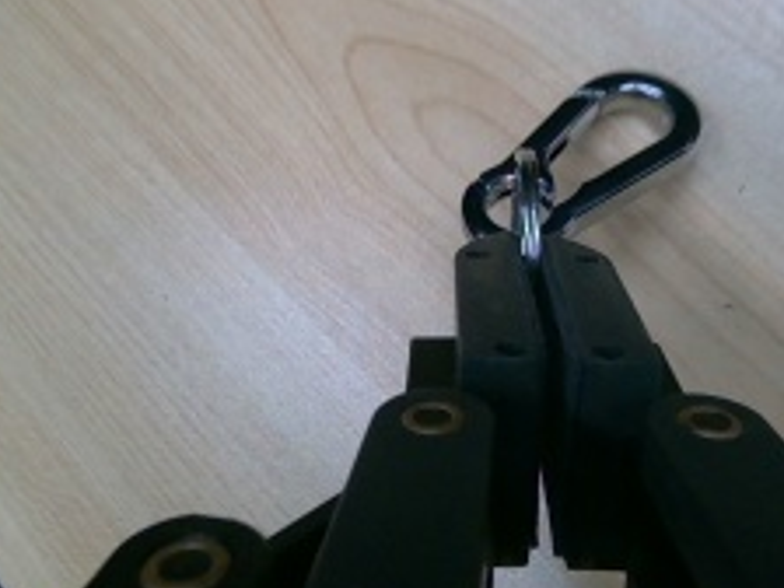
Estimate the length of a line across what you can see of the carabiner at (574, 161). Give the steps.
Physical size ≈ 4.6 cm
Opposite edges: (470, 236), (678, 88)
Size in pixels = √((678 - 470)² + (236 - 88)²) = 255 px
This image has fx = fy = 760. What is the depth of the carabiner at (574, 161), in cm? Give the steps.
Distance from the camera = focal length · physical size / size in pixels = 760 · 4.6 / 255 = 13.7 cm
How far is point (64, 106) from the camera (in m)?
0.177
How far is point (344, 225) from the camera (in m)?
0.153
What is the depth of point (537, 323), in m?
0.087
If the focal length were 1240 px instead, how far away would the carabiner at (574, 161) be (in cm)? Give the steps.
Distance from the camera = focal length · physical size / size in pixels = 1240 · 4.6 / 255 = 22.4 cm
